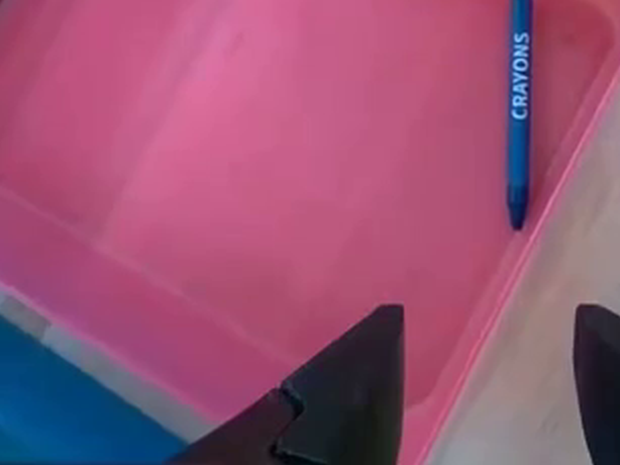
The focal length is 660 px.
the spot at 616,55 camera depth - 215 mm
the spot at 215,358–the spot at 616,55 distance - 177 mm
the spot at 215,358 z distance from camera - 238 mm
viewer distance to the spot at 53,265 - 254 mm
the spot at 37,209 depth estimate - 284 mm
the spot at 9,67–the spot at 37,209 distance - 62 mm
the spot at 229,211 camera distance - 257 mm
